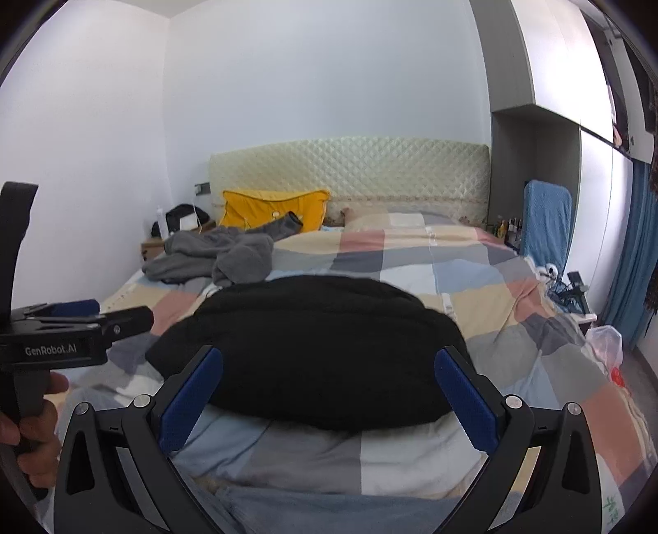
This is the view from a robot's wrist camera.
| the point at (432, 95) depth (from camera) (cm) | 112.4 |
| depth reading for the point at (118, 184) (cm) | 111.4 |
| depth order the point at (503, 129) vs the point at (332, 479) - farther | point at (503, 129) |
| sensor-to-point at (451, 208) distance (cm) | 130.3 |
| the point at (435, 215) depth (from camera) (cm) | 119.0 |
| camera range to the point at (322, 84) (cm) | 120.5 |
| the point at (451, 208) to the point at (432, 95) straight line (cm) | 70.6 |
